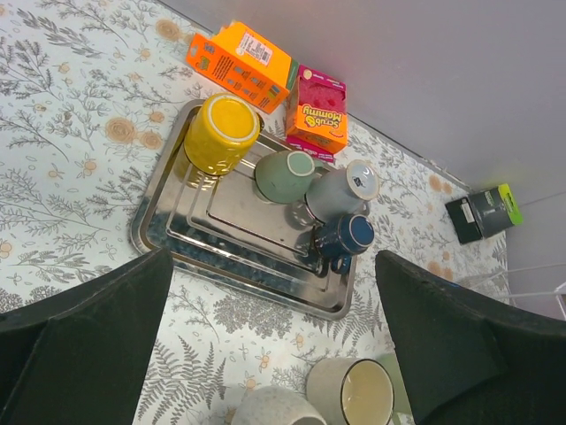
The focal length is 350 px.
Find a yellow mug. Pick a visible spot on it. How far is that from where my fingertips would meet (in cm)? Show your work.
Where the fingertips would meet: at (272, 257), depth ≈ 14.9 cm
Yellow mug: at (225, 128), depth ≈ 44.6 cm
Forward = object depth - fingertip depth = 44.6 - 14.9 = 29.7 cm
Right of the fingertips ≈ -6.4 cm
Down from the fingertips ≈ -13.0 cm
Total distance = √(forward² + right² + down²) = √(29.7² + (-6.4)² + (-13.0)²) = 33.0 cm
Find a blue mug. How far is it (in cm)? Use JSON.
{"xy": [347, 235], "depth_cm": 50.6}
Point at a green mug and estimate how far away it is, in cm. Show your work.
Pixel: (284, 173)
Edges: (267, 199), (298, 151)
Size in pixels = √((298 - 267)² + (199 - 151)²) = 57 px
Real size ≈ 8.7 cm
Distance = focal length × real size / size in pixels = 350 × 8.7 / 57 = 53.4 cm
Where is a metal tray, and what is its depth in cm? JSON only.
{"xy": [246, 243], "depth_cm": 51.0}
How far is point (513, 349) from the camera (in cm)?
6.3
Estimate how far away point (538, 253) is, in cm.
78.8
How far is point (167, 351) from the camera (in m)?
0.419
